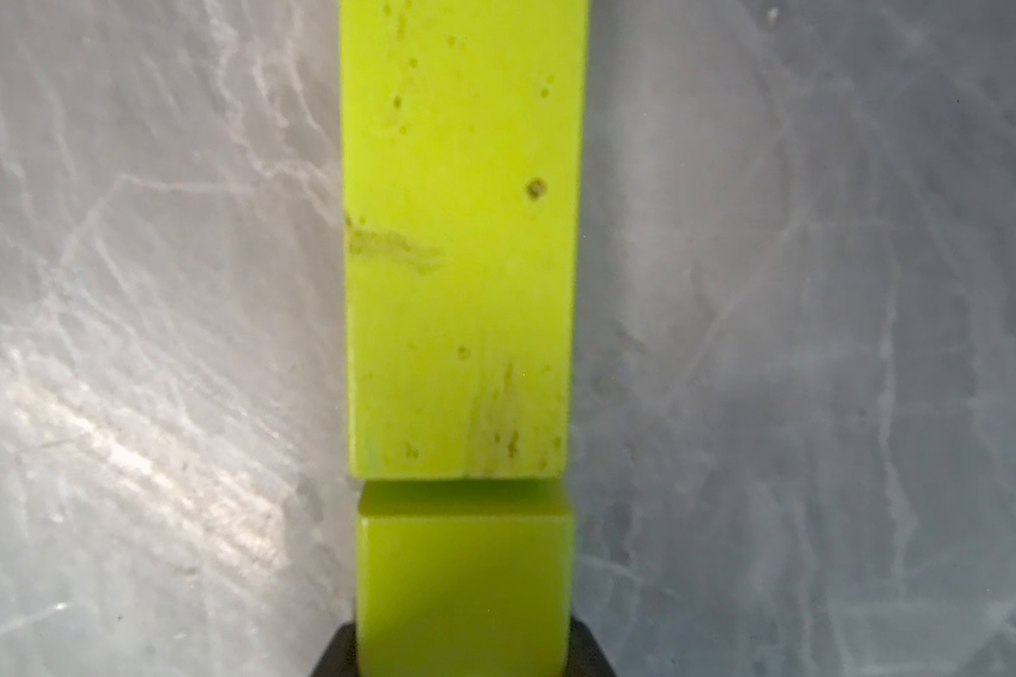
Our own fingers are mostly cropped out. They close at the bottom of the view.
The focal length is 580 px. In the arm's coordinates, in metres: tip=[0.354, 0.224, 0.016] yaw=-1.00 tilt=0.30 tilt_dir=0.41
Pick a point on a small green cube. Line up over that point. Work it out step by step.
Small green cube: at (466, 608)
Spot straight below the gripper: (467, 655)
Gap right in the image ≈ -0.001 m
Gap up in the image ≈ 0.016 m
Image right, in the arm's axes = (cos(yaw), sin(yaw)) = (cos(-1.00), sin(-1.00)) = (0.540, -0.841)
Image up, in the arm's axes = (-sin(yaw), cos(yaw)) = (0.841, 0.540)
Move = gap right * image right + gap up * image up = -0.001 * (0.540, -0.841) + 0.016 * (0.841, 0.540) = (0.013, 0.009) m
Goal = tip + move = (0.354, 0.224) + (0.013, 0.009) = (0.367, 0.233) m
Distance to move = sqrt(0.013^2 + 0.009^2) = 0.016 m
Lined up already (within 0.02 m)? 0.016 < 0.02, so yes
